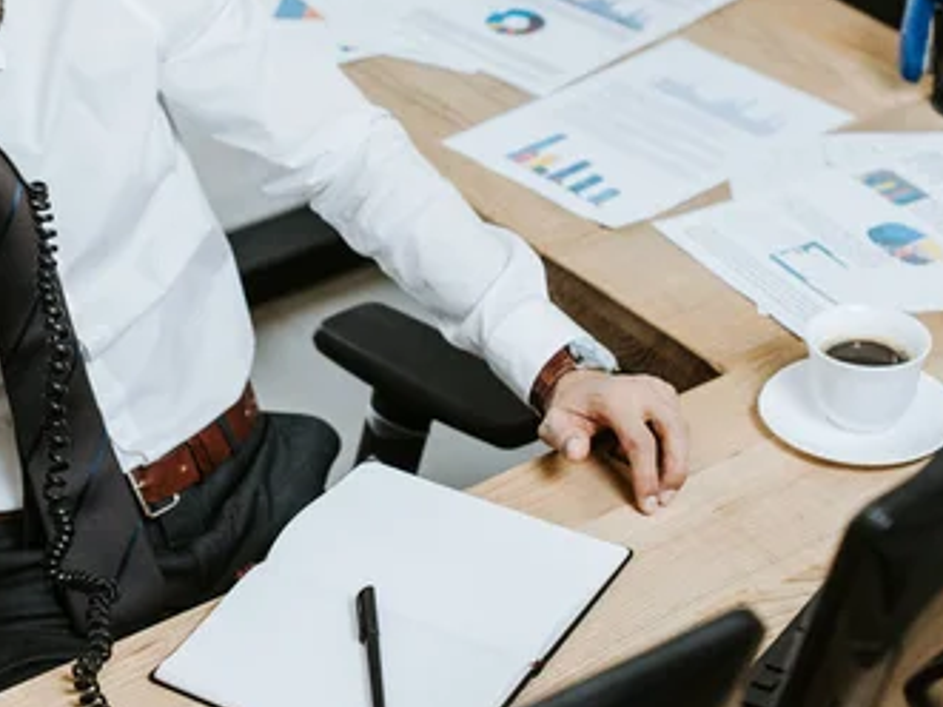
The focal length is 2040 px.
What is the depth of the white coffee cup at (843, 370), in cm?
158.3
